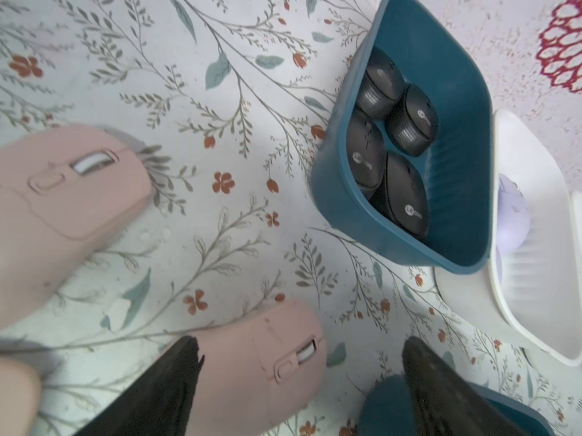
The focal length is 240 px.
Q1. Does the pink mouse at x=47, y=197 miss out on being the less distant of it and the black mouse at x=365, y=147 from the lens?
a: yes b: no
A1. b

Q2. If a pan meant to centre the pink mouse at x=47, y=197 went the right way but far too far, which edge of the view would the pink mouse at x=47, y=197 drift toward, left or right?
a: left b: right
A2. b

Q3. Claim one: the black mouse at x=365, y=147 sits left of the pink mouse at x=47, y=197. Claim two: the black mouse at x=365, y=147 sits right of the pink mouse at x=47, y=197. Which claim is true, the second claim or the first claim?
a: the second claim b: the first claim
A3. a

